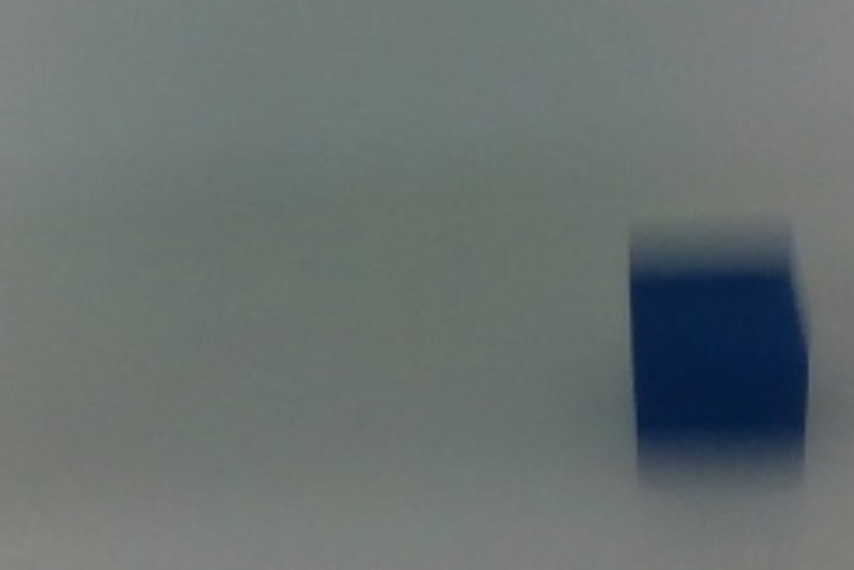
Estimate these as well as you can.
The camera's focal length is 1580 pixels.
Edge to edge, the blue cube seen at (719,333) spans 0.047 metres.
